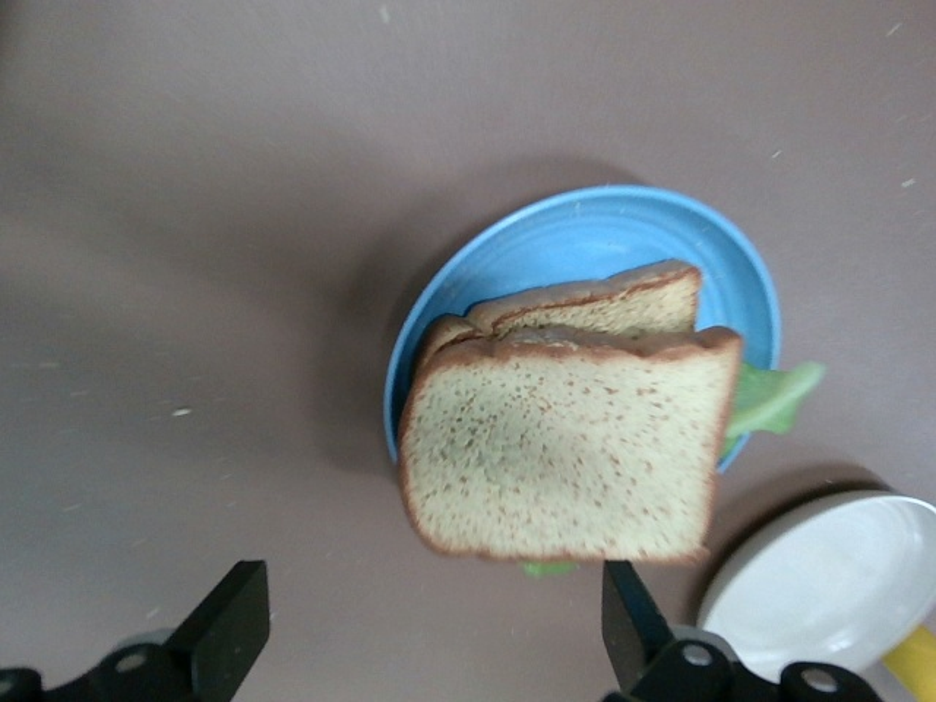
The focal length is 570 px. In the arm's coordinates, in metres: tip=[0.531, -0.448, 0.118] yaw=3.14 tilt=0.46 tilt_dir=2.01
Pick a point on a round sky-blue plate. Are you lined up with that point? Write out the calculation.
Round sky-blue plate: at (593, 233)
Spot straight below the gripper: (410, 438)
Gap right in the image ≈ 0.087 m
Gap up in the image ≈ 0.063 m
Image right, in the arm's axes = (cos(yaw), sin(yaw)) = (cos(3.14), sin(3.14)) = (-1.000, 0.002)
Image up, in the arm's axes = (-sin(yaw), cos(yaw)) = (-0.002, -1.000)
Move = gap right × image right + gap up × image up = 0.087 × (-1.000, 0.002) + 0.063 × (-0.002, -1.000) = (-0.087, -0.063) m
Target = tip + move = (0.531, -0.448) + (-0.087, -0.063) = (0.444, -0.511) m
Distance to move = √((-0.087)² + (-0.063)²) = 0.107 m
Lined up (within 0.02 m)? 0.107 ≥ 0.02, so no
